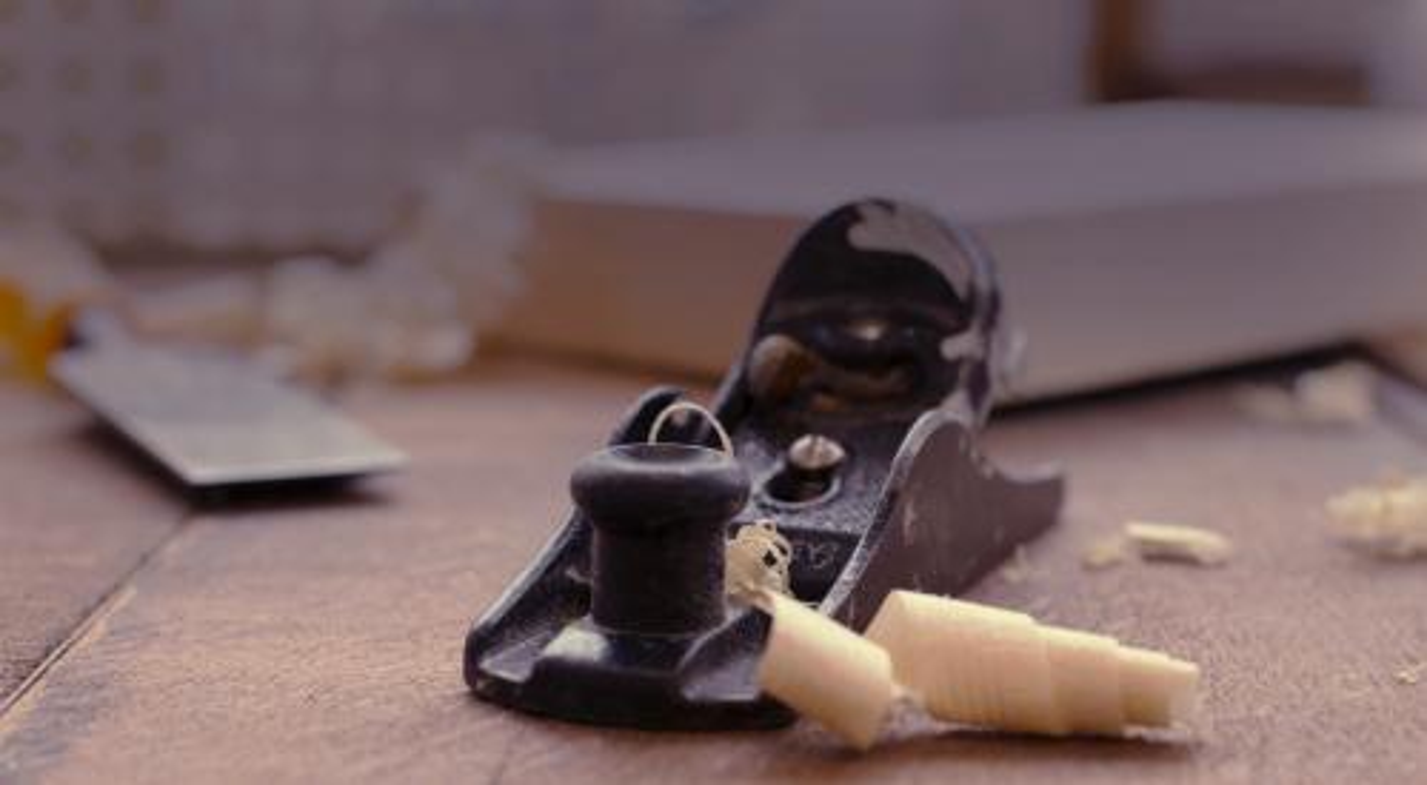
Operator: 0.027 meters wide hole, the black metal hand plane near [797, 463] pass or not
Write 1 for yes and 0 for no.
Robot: 0
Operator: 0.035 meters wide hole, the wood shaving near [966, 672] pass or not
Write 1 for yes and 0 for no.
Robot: 1
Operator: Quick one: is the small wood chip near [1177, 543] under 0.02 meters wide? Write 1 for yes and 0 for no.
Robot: 1
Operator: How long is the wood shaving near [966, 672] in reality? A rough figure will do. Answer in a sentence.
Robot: I'd say 0.06 meters.
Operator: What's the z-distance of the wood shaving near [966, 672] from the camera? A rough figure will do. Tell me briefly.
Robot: Maybe 0.49 meters.
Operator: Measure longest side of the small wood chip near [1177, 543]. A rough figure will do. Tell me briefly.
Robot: Around 0.02 meters, longest side.
